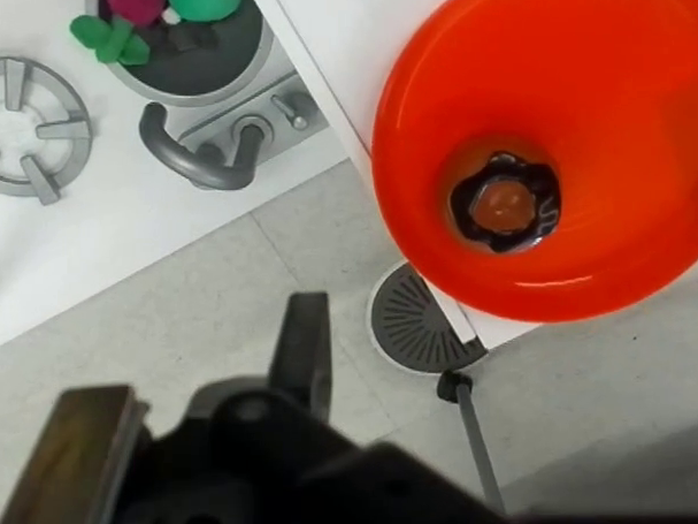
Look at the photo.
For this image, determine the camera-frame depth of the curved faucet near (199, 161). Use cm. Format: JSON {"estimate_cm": 64.9}
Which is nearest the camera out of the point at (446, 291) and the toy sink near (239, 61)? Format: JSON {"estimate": "point at (446, 291)"}
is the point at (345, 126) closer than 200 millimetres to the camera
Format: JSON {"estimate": false}
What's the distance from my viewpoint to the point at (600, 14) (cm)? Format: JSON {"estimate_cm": 37.3}
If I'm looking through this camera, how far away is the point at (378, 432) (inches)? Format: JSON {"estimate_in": 59.2}
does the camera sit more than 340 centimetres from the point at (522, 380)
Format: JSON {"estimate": false}
